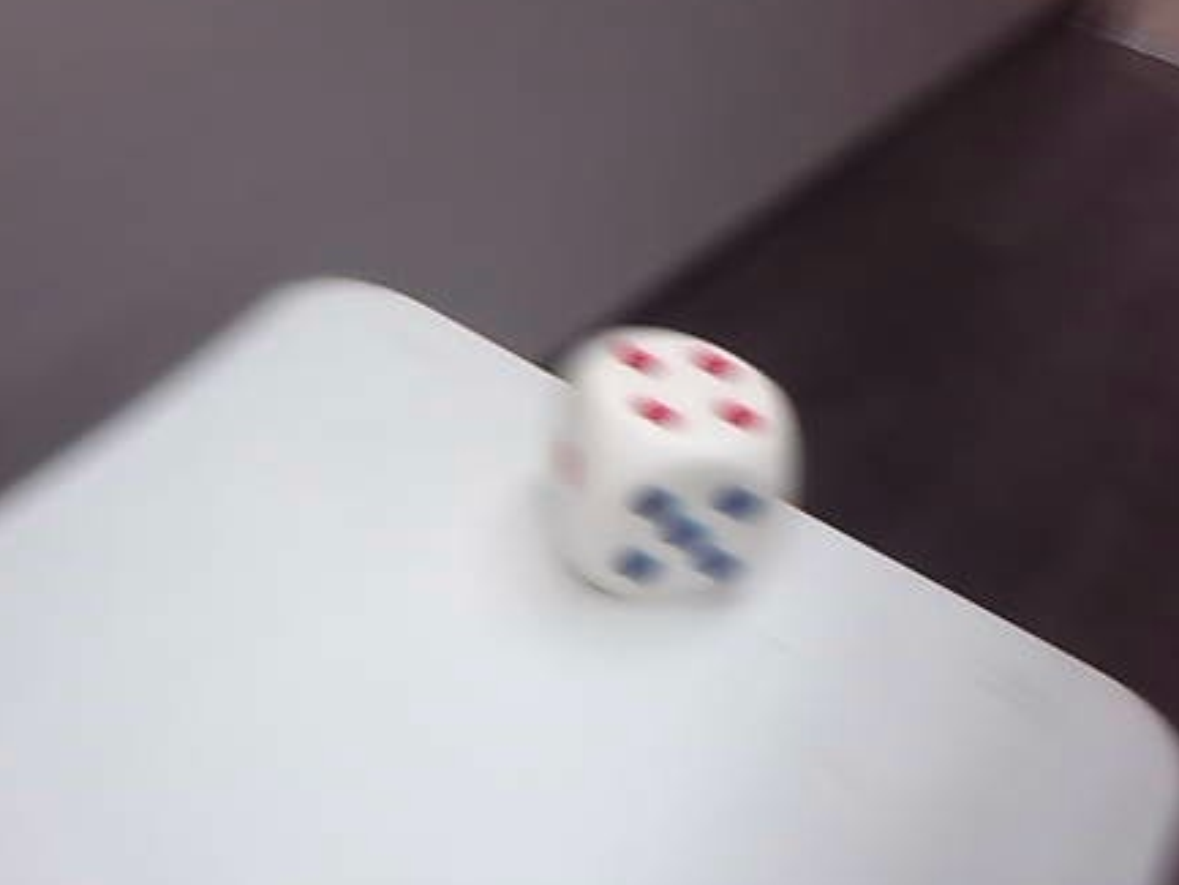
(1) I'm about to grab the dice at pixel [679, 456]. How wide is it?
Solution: Around 10 centimeters
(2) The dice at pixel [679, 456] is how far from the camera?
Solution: Around 47 centimeters
